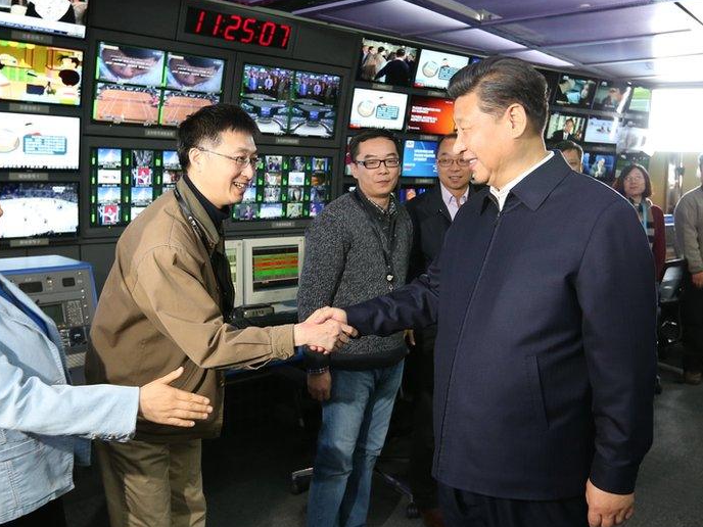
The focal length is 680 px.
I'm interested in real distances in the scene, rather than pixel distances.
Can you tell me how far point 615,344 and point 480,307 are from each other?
0.85 ft

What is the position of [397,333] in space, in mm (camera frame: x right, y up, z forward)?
(159, -242, 2373)

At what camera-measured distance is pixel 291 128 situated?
4763 millimetres

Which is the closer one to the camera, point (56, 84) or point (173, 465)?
point (173, 465)

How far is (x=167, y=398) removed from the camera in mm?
1370

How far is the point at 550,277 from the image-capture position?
1349 mm

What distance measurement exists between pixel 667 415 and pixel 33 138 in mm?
4102

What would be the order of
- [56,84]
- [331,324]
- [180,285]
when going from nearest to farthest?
1. [180,285]
2. [331,324]
3. [56,84]

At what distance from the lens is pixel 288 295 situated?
3.55 meters

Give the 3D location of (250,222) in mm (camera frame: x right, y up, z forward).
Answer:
(-700, 288, 4671)

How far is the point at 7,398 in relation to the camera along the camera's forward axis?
3.93ft

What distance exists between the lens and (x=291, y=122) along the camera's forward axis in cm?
474

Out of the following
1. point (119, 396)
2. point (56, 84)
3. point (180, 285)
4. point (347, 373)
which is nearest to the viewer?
point (119, 396)

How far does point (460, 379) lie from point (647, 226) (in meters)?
4.18

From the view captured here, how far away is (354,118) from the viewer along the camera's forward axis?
201 inches

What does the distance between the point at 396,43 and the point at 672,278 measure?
2.81m

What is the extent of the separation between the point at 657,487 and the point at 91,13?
12.1 feet

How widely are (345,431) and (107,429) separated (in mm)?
1137

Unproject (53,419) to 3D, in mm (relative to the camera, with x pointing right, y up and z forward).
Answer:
(-564, -296, 1245)

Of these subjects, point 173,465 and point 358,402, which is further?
point 358,402

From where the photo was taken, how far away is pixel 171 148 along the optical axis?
4.11 meters

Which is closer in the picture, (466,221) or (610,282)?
(610,282)

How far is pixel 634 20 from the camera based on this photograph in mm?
4806
